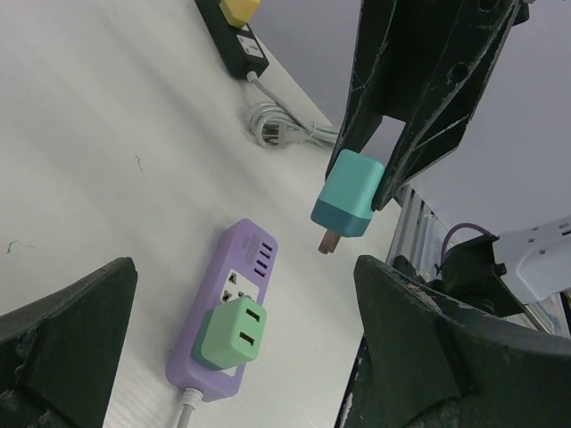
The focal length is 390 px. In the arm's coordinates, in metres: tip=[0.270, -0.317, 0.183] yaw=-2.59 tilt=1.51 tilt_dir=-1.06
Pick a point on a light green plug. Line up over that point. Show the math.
Light green plug: pixel (228, 339)
Going straight down, the gripper lands at: (102, 361)
Error right in the picture ≈ 0.057 m
Error up in the picture ≈ 0.007 m
Picture right, in the arm's axes = (cos(yaw), sin(yaw)) = (cos(-2.59), sin(-2.59)) = (-0.852, -0.524)
Picture up, in the arm's axes = (-sin(yaw), cos(yaw)) = (0.524, -0.852)
Move = error right × picture right + error up × picture up = 0.057 × (-0.852, -0.524) + 0.007 × (0.524, -0.852) = (-0.045, -0.036) m
Target = tip + move = (0.270, -0.317) + (-0.045, -0.036) = (0.225, -0.353) m
Length of the move = √((-0.045)² + (-0.036)²) = 0.058 m
Lined up to begin with (within 0.02 m)? 0.058 ≥ 0.02, so no
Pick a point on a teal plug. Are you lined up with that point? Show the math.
Teal plug: pixel (342, 211)
Going straight down, the gripper lands at: (102, 361)
Error right in the picture ≈ 0.066 m
Error up in the picture ≈ 0.052 m
Picture right, in the arm's axes = (cos(yaw), sin(yaw)) = (cos(-2.59), sin(-2.59)) = (-0.852, -0.524)
Picture up, in the arm's axes = (-sin(yaw), cos(yaw)) = (0.524, -0.852)
Move = error right × picture right + error up × picture up = 0.066 × (-0.852, -0.524) + 0.052 × (0.524, -0.852) = (-0.029, -0.079) m
Target = tip + move = (0.270, -0.317) + (-0.029, -0.079) = (0.241, -0.396) m
Length of the move = √((-0.029)² + (-0.079)²) = 0.084 m
Lined up (within 0.02 m)? 0.084 ≥ 0.02, so no
